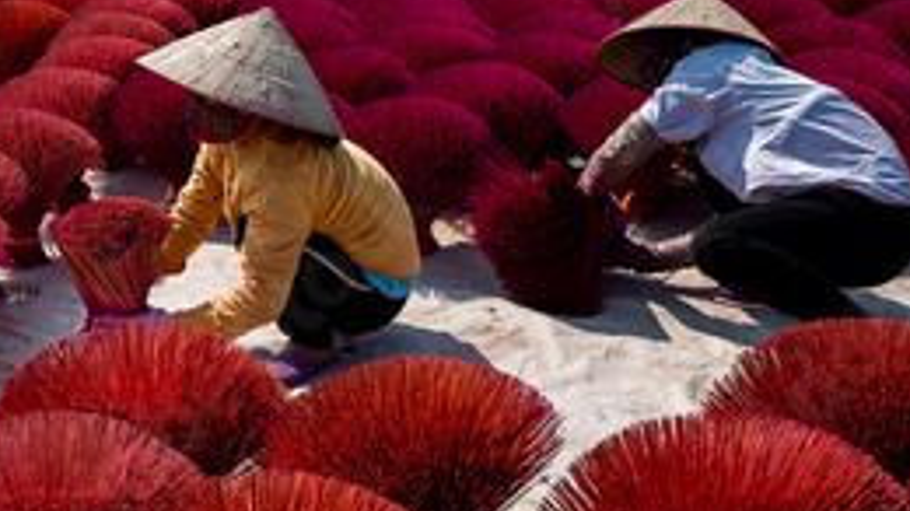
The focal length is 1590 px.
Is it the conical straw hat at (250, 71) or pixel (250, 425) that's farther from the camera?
the conical straw hat at (250, 71)
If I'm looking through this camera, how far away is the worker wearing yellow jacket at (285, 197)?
about 346.0 centimeters
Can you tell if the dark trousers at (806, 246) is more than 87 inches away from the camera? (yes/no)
yes
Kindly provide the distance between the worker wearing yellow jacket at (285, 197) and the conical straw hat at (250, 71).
about 28.1 centimeters
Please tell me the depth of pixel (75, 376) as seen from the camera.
about 284.1 centimeters
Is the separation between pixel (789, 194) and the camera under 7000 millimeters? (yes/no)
yes
